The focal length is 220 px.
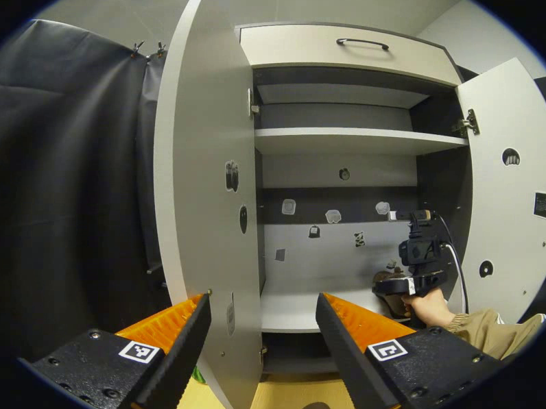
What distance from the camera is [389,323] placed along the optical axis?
9.1 cm

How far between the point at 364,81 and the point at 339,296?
635mm

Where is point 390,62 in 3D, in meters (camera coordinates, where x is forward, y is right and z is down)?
(0.319, 0.253, -0.338)

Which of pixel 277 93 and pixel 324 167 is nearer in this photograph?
pixel 277 93

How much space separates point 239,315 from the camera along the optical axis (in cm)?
24.5

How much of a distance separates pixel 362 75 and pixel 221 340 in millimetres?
561

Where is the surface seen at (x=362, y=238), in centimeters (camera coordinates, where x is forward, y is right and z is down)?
(63.7, 27.9, 12.1)

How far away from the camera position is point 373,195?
2.036 feet

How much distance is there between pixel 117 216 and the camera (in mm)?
612

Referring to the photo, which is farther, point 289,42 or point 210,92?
point 289,42

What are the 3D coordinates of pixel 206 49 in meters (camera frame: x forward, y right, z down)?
(0.147, -0.059, -0.162)

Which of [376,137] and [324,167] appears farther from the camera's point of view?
[324,167]

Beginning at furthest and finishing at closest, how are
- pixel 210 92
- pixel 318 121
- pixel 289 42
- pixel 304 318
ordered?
pixel 318 121 > pixel 304 318 > pixel 289 42 > pixel 210 92

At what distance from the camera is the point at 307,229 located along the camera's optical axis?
2.148 ft

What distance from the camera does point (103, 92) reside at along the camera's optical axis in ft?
1.60

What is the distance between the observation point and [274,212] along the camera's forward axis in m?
0.66

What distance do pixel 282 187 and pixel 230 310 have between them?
486 mm

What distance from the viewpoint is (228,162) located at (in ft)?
0.75

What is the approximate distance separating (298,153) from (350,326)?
0.57 m

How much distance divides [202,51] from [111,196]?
667 millimetres

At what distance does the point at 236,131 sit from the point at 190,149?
0.442ft

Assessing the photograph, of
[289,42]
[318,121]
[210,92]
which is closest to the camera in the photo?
[210,92]

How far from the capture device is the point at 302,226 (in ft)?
2.15
